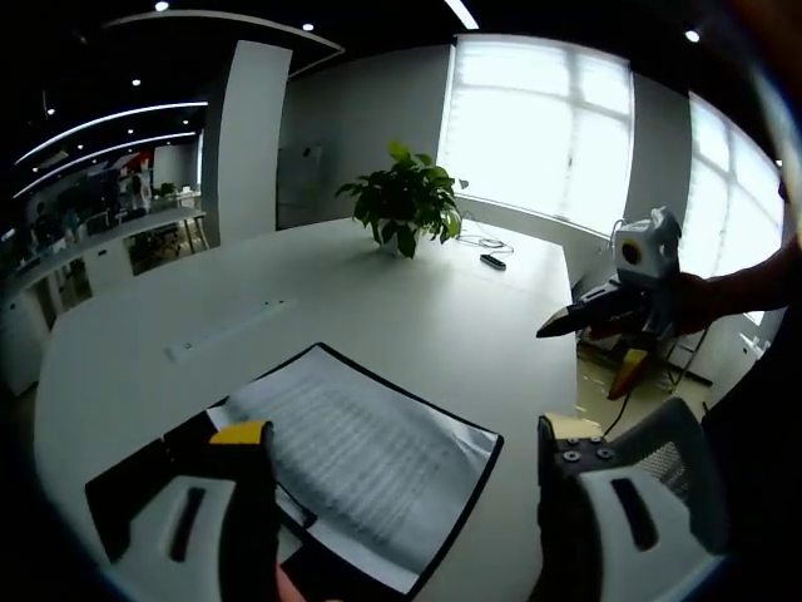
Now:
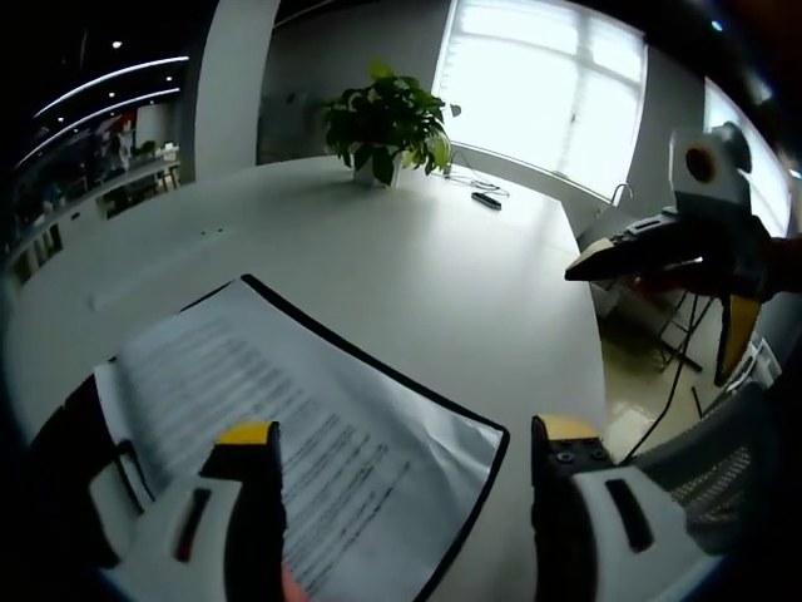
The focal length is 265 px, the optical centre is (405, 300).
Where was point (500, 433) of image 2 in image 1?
[496, 436]
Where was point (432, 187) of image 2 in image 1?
[447, 253]
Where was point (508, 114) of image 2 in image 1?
[510, 164]
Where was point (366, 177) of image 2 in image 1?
[391, 248]
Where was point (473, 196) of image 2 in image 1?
[481, 258]
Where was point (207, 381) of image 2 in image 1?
[316, 416]
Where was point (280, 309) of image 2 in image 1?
[353, 368]
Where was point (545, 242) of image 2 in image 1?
[545, 297]
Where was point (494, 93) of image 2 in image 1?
[496, 144]
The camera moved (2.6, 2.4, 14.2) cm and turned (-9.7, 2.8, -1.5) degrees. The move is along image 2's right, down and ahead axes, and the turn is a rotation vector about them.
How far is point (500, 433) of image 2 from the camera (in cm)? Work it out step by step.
Same point in image 1: (496, 436)
Lens distortion: too large to triangulate
Depth ≈ 16.9 cm
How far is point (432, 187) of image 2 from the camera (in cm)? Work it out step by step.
Same point in image 1: (447, 253)
Lens distortion: too large to triangulate
Depth ≈ 78.9 cm
